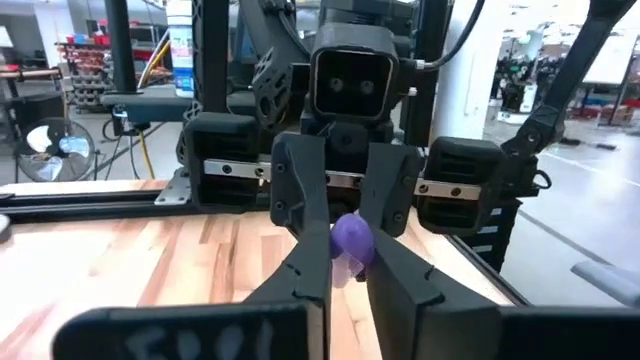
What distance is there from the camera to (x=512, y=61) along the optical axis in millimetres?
4517

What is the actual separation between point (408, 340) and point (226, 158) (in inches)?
6.33

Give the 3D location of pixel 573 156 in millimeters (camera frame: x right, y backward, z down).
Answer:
(3312, -4233, -349)

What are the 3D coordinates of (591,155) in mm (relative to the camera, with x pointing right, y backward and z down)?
(3569, -4254, -365)

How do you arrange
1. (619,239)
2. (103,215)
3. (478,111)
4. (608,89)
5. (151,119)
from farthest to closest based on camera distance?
1. (608,89)
2. (478,111)
3. (619,239)
4. (151,119)
5. (103,215)

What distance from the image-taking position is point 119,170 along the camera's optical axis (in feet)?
9.609

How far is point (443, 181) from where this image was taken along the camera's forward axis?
198mm

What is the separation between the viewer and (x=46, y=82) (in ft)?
13.021

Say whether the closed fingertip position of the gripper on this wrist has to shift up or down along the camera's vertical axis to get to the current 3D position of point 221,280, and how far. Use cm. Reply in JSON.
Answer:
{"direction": "down", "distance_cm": 9.8}

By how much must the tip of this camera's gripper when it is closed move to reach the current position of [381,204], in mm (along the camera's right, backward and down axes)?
(20, -58, -8)

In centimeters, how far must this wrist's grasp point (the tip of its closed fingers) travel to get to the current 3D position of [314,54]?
11.9

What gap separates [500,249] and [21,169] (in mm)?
3396

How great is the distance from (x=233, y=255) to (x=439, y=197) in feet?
1.033

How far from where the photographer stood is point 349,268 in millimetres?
101

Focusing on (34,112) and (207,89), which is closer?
(207,89)

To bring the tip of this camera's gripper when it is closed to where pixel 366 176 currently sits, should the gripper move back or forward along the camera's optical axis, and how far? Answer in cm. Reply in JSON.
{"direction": "forward", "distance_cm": 6.6}

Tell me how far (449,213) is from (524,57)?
5.331m

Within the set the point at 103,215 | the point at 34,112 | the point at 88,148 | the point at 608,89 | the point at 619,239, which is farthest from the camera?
the point at 608,89

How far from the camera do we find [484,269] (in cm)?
42.3

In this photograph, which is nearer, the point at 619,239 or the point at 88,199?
the point at 88,199

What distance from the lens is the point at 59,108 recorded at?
3507mm

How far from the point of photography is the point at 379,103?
0.196 metres

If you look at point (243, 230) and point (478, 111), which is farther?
point (478, 111)

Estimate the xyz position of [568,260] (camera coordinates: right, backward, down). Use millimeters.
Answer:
(1541, -2009, 487)

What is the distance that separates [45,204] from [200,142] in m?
0.512

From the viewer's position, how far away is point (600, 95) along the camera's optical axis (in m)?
4.802

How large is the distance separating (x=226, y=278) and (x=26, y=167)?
3157 mm
